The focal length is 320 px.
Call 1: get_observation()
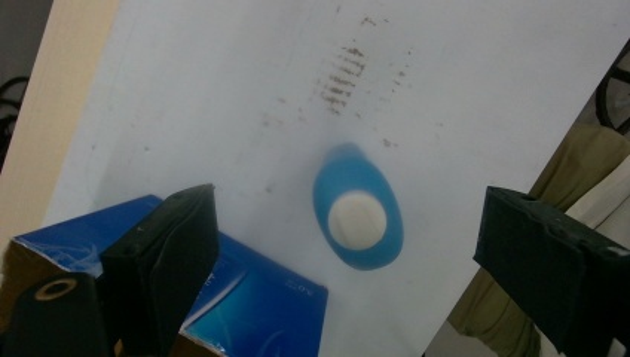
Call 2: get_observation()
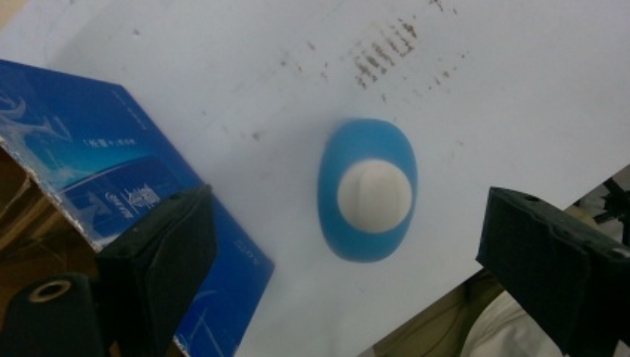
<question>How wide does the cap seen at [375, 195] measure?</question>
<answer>~1.2 in.</answer>
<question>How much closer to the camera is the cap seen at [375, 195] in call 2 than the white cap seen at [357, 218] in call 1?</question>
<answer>1.5 in.</answer>
